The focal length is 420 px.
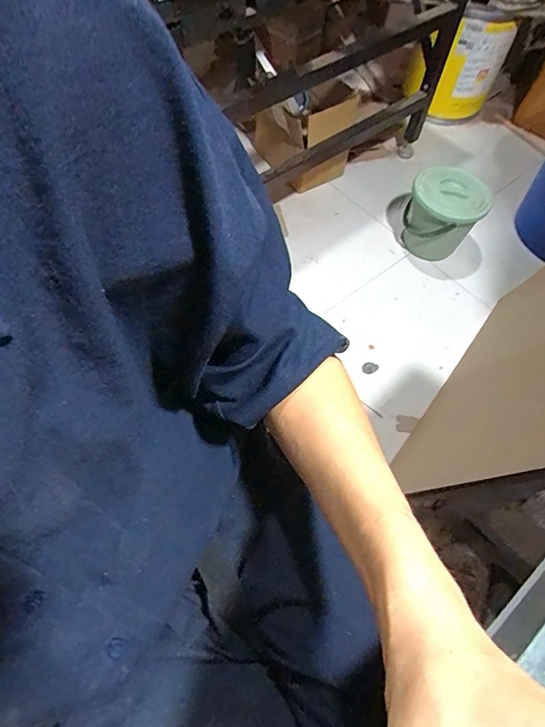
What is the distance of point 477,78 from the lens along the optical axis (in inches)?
63.99

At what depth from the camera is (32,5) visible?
5.33 inches

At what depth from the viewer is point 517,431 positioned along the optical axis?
3.131ft

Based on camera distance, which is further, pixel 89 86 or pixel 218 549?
pixel 218 549

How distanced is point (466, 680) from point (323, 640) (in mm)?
199

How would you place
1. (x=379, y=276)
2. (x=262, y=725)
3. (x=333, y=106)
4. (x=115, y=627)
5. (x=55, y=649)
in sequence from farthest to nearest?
(x=333, y=106) > (x=379, y=276) > (x=262, y=725) > (x=115, y=627) > (x=55, y=649)

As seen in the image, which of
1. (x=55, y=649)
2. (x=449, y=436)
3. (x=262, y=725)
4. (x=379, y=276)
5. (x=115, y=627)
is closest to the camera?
(x=55, y=649)

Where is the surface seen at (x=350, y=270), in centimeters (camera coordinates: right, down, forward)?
(24.7, -29.5, 133.3)

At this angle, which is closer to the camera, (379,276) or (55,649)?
(55,649)

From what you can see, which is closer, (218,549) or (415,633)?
(415,633)

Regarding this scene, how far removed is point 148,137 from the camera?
0.589 ft

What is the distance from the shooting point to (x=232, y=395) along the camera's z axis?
12.80 inches

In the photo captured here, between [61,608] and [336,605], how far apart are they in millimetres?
194

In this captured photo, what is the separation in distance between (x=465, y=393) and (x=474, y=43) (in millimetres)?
1381

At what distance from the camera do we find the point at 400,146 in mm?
1689

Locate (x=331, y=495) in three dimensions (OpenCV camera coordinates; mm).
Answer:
(35, 78, 250)

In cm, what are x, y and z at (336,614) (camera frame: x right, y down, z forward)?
(4.8, 19.0, 32.0)

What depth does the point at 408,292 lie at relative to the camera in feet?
4.23

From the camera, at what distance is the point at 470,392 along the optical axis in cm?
109.0

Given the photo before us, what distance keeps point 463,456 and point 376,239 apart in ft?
2.36

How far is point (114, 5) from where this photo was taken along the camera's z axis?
0.489ft

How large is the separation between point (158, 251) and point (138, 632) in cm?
26.9

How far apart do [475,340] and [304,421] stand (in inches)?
39.57
